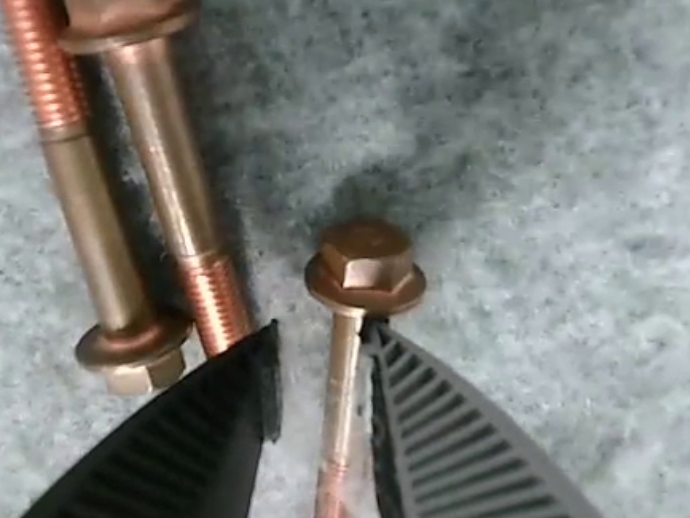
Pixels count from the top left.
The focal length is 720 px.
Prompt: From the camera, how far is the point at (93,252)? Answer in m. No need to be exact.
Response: About 0.12m

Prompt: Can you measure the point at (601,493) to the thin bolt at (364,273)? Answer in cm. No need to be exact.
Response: About 8cm

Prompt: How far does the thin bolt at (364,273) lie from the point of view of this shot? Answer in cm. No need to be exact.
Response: About 12cm

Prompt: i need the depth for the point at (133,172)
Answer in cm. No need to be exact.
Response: About 12cm

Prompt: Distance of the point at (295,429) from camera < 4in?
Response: No

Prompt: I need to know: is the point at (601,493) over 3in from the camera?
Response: Yes

